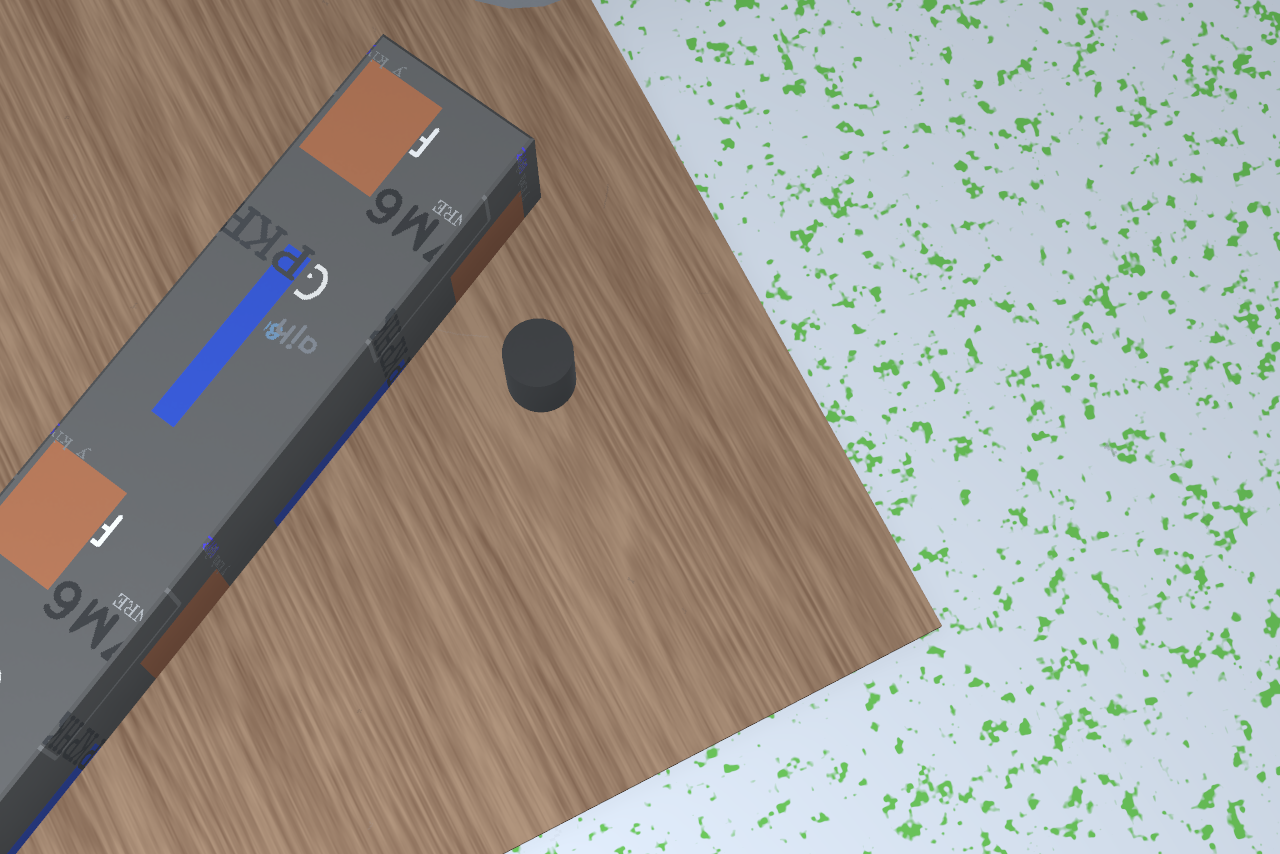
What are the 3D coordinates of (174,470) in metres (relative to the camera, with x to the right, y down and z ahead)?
(-0.103, 0.010, 0.567)

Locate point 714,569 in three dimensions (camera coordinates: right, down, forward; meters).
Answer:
(0.017, 0.033, 0.601)

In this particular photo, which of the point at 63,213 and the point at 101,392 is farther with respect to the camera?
the point at 63,213

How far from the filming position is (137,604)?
0.559m

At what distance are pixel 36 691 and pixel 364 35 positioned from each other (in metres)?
0.187

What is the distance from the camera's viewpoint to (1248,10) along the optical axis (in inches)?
25.24

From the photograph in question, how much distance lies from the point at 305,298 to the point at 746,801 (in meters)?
0.152

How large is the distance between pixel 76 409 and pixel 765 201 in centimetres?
17.4

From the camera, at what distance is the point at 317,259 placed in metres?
0.581

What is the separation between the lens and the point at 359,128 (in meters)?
0.590

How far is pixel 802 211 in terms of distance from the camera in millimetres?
627

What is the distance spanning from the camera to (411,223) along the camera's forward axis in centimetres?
58.3

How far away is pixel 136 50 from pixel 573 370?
141 mm

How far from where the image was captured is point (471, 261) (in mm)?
607

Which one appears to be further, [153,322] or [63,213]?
[63,213]

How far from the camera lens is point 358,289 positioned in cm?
57.9

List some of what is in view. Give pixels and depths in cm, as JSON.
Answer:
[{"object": "cap", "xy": [539, 365], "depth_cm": 59.2}]
